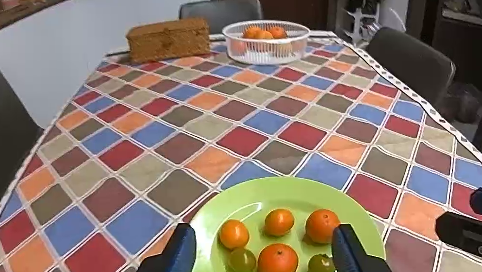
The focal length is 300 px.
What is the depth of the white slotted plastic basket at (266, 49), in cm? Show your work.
Real size ≈ 23.3 cm
Opposite edges: (225, 42), (307, 42)
Size in pixels = 307 - 225 = 82 px
Depth = focal length · real size / size in pixels = 300 · 23.3 / 82 = 85.2 cm
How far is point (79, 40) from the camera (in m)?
1.546
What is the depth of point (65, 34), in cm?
134.9
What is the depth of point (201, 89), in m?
0.665
